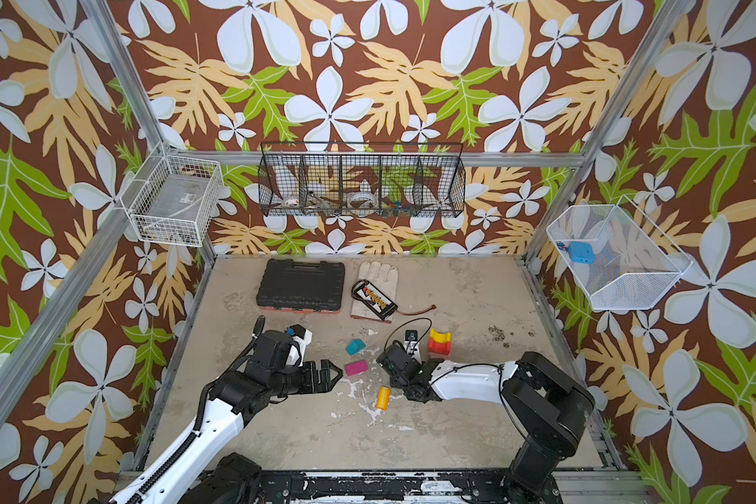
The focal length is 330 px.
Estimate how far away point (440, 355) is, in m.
0.959
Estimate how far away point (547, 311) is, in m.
1.137
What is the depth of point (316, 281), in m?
1.096
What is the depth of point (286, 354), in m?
0.627
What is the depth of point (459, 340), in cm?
100.9
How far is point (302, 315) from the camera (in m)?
1.066
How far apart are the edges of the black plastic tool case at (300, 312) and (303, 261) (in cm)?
20.4
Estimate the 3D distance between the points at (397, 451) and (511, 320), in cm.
55.2
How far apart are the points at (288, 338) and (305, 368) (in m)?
0.095
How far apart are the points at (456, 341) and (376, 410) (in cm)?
32.5
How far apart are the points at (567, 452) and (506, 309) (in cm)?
67.4
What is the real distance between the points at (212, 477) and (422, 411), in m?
0.518
